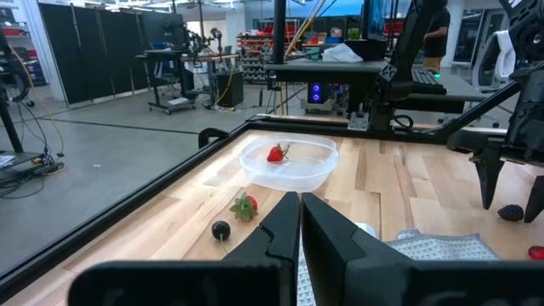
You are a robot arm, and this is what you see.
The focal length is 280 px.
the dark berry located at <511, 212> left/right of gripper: right
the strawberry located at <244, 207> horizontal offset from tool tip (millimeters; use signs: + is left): 55
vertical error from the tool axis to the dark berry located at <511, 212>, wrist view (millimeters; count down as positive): 154
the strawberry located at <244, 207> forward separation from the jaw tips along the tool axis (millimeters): 252
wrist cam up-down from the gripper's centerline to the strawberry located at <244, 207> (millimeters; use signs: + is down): 151
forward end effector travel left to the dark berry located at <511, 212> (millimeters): 243
